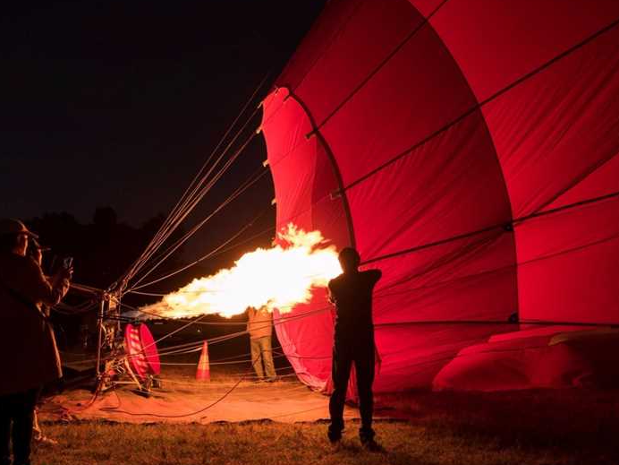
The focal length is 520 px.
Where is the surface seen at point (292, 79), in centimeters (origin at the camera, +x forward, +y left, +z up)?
(546, 18, 158)

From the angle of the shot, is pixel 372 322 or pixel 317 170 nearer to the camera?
pixel 372 322

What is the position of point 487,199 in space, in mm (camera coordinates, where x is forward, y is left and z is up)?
(4199, -1433, 265)

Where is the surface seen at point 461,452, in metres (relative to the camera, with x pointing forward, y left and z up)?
(3.32, -0.98, -1.42)

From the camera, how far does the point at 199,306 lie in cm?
599

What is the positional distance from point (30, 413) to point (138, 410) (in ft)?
7.04

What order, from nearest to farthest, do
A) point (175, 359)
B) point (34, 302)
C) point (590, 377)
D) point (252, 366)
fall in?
1. point (34, 302)
2. point (590, 377)
3. point (252, 366)
4. point (175, 359)

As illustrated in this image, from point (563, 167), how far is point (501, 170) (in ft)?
1.68

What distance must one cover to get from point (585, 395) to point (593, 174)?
2.37 m

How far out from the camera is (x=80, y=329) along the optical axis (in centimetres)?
858

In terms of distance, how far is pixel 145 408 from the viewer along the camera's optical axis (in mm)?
5037

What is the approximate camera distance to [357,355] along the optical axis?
3.79 m

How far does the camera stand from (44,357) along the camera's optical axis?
9.48 feet

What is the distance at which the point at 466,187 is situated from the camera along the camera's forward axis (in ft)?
14.0

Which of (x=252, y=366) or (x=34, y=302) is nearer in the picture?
(x=34, y=302)

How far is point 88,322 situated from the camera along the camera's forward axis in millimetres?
8721

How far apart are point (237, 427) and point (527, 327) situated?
2.45 meters

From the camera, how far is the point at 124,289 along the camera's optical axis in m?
6.01

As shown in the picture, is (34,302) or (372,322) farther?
(372,322)

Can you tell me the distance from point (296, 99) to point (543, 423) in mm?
3753

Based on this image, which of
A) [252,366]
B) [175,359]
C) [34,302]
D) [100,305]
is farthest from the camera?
[175,359]

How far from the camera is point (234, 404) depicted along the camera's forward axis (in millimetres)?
5357

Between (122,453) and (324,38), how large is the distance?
4020 millimetres
